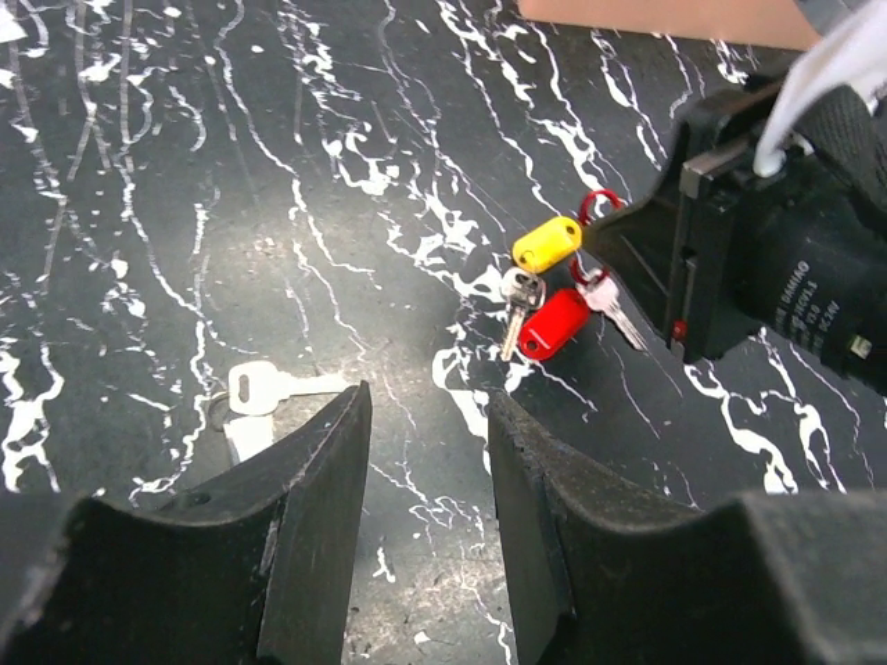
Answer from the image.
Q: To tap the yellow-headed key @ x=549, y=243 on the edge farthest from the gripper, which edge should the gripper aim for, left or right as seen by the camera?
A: right
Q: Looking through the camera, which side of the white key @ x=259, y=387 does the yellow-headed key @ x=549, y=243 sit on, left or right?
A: right
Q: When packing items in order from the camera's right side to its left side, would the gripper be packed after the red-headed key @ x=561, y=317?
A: yes
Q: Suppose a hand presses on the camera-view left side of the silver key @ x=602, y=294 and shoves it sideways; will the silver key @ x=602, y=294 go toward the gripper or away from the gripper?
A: away from the gripper
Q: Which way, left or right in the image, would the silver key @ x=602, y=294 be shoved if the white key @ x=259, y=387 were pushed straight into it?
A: right
